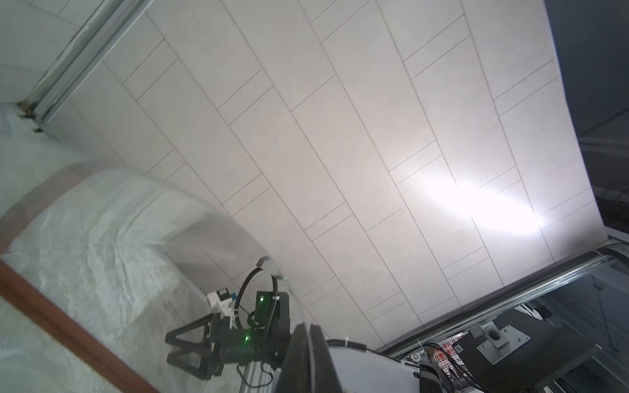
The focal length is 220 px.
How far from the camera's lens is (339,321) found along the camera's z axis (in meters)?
0.65

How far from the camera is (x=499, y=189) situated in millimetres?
530

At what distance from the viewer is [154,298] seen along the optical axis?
1.485 ft

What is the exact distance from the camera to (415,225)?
1.829 feet

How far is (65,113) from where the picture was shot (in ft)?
1.56

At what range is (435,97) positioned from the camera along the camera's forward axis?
0.47 meters

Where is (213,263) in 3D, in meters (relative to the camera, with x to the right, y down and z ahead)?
(-0.245, 0.142, 0.595)

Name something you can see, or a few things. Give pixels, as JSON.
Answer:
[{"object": "clear sheet", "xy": [142, 218]}]

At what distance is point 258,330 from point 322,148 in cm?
38.0

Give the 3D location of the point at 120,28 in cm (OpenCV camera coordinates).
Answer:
(-35.7, -32.7, 42.8)

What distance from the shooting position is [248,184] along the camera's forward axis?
0.52 metres

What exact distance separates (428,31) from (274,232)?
1.697ft

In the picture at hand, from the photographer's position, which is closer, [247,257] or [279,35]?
[279,35]

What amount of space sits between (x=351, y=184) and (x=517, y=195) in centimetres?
40.8

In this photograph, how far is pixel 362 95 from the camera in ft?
1.53

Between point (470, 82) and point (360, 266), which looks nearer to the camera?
point (470, 82)

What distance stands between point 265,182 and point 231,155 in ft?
0.31
